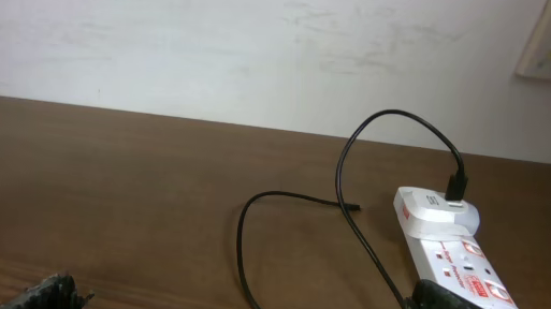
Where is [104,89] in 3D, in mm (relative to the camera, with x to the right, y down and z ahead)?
(-311, -118, 612)

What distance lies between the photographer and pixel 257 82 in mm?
594

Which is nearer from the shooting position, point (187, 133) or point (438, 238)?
point (438, 238)

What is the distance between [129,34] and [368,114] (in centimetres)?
42.4

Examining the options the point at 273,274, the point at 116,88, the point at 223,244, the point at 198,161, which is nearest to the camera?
the point at 273,274

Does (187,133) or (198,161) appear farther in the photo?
(187,133)

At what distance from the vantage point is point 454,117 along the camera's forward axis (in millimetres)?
604

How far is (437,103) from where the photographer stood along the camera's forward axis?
23.44 inches

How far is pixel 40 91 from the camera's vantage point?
2.031 ft

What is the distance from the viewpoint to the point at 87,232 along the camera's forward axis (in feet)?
1.12

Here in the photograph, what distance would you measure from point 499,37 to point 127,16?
57.4cm

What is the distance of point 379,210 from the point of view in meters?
0.44

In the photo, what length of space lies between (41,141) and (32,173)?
0.10 m

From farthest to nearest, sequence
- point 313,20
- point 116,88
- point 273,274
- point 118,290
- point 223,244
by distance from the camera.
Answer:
point 116,88
point 313,20
point 223,244
point 273,274
point 118,290

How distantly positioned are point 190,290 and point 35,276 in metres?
0.14

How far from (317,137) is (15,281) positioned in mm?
471

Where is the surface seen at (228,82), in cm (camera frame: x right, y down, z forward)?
(-8.2, -12.4, 59.6)

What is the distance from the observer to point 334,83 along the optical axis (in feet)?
1.93

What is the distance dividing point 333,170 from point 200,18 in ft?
1.04

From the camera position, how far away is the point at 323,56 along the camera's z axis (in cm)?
57.0

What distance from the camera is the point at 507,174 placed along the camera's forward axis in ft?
1.89

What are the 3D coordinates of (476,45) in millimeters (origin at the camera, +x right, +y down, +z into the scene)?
(300, -163, 554)

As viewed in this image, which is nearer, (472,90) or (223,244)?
(223,244)
